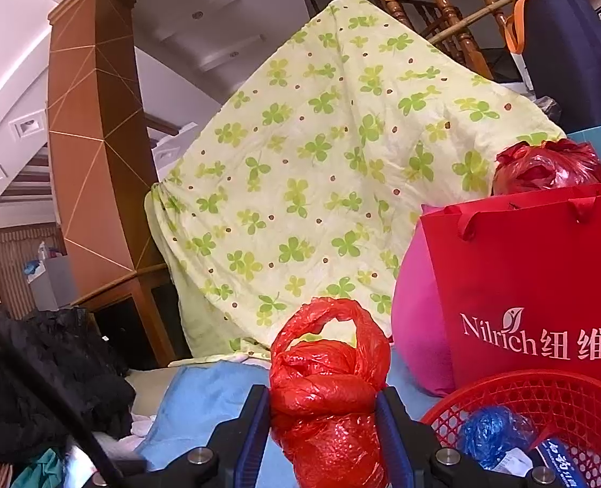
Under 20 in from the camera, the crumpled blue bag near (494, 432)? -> yes
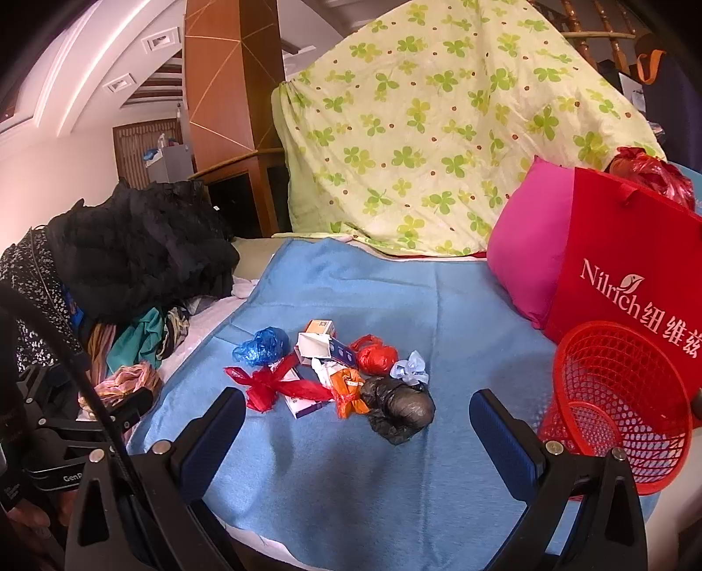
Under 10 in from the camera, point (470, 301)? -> no
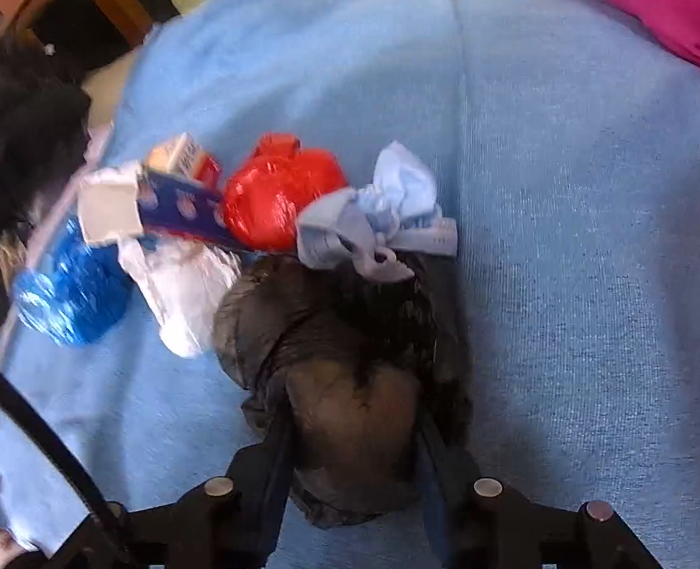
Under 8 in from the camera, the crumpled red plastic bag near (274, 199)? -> yes
